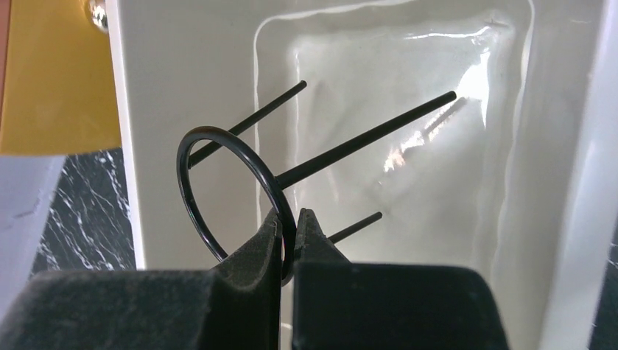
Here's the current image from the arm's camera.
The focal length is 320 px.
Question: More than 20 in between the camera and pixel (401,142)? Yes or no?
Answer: No.

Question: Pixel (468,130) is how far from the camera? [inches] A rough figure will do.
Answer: 9 in.

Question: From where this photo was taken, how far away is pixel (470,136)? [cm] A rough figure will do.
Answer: 22 cm.

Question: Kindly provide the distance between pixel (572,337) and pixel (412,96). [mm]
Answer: 179 mm.

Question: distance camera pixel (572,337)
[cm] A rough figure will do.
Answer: 9 cm.

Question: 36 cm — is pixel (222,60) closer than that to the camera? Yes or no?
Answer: Yes.

